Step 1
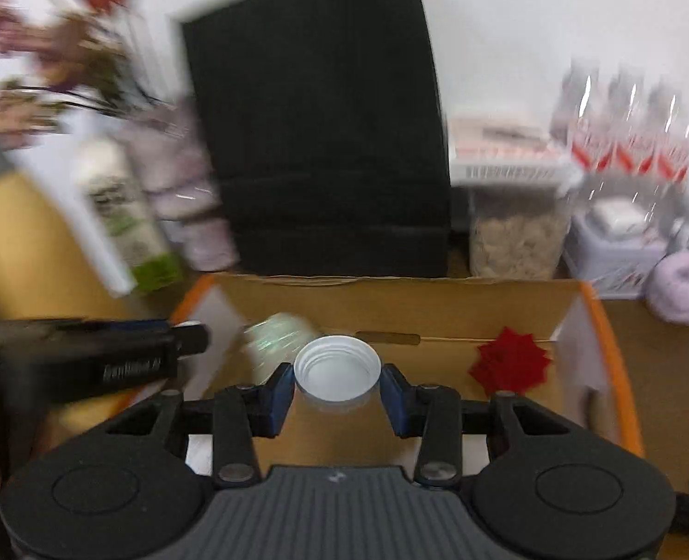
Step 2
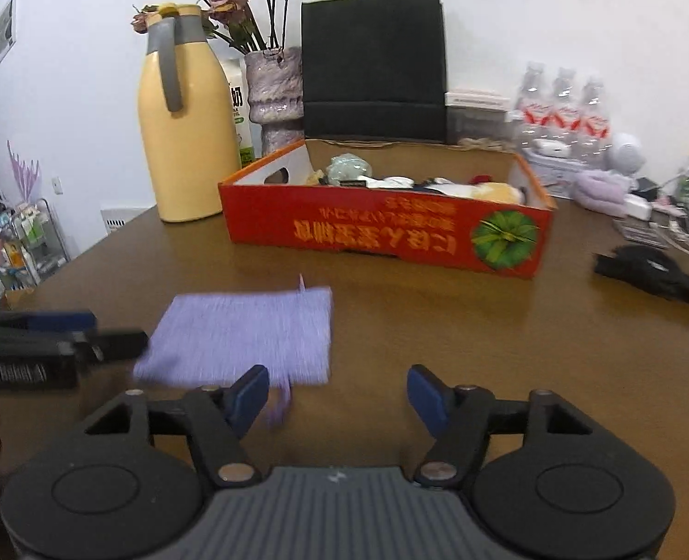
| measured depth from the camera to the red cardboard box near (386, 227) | 30.2 centimetres |
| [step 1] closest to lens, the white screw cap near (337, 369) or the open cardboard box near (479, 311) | The white screw cap |
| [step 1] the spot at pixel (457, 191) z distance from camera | 29.0 centimetres |
